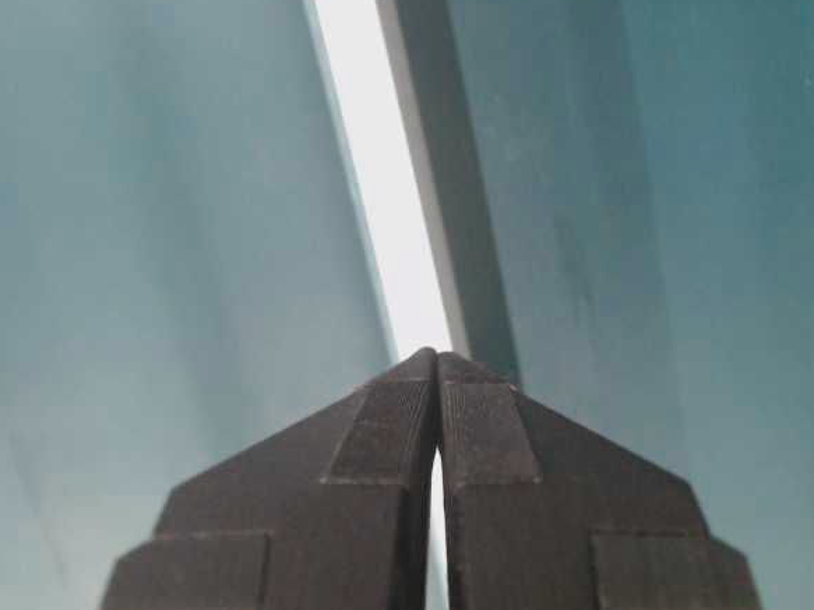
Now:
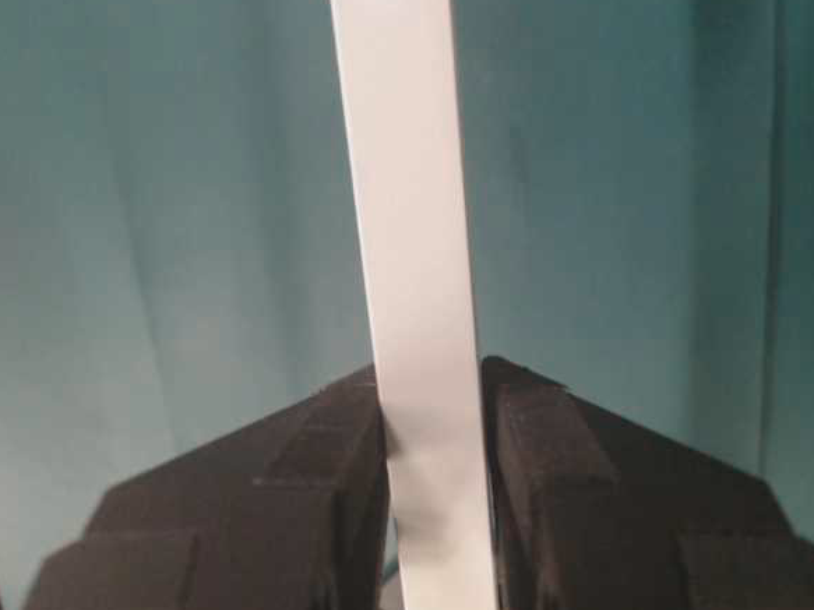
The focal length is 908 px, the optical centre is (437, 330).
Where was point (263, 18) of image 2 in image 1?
[147, 95]
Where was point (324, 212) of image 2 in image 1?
[277, 371]
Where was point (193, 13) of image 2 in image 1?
[44, 100]
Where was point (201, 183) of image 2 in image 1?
[93, 346]
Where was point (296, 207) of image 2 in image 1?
[235, 367]
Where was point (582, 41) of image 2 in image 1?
[644, 65]
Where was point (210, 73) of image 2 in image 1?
[82, 185]
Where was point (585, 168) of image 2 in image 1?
[671, 263]
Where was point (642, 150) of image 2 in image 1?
[761, 225]
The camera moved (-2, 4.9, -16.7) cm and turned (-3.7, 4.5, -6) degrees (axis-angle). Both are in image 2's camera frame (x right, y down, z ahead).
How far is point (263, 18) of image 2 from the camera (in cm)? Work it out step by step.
Match in image 1: (147, 95)
Lens distortion: small
Without the rotation = (147, 95) rotated by (3.7, -4.5, 6) degrees = (90, -11)
Disparity in x = 90 - 263 = -173 px
Pixels from centre = 90 - 437 = -347 px
Depth = (focal length * move right - pixels from centre * move ahead) / disparity = (908 * (-2) - (-347) * (-16.7)) / (-173) = (-1816 - 5794.9) / (-173) = -7610.9 / (-173) = 44.0 cm
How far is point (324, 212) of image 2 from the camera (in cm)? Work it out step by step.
Match in image 1: (277, 371)
Lens distortion: small
Without the rotation = (277, 371) rotated by (3.7, -4.5, 6) degrees = (202, 292)
Disparity in x = 202 - 324 = -122 px
Pixels from centre = 202 - 437 = -235 px
Depth = (focal length * move right - pixels from centre * move ahead) / disparity = (908 * (-2) - (-235) * (-16.7)) / (-122) = (-1816 - 3924.5) / (-122) = -5740.5 / (-122) = 47.1 cm
